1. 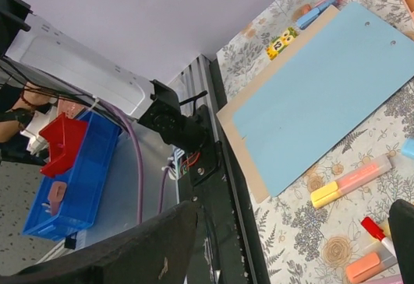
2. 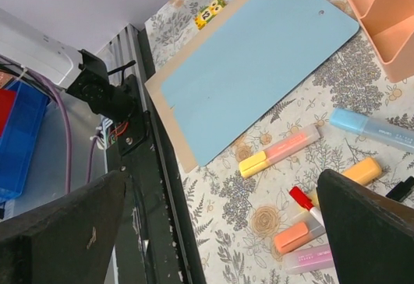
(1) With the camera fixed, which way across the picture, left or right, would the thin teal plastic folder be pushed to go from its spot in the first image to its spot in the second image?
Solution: Left.
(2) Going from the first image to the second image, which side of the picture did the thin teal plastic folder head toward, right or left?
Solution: Left.
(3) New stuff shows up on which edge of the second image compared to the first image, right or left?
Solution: Right.
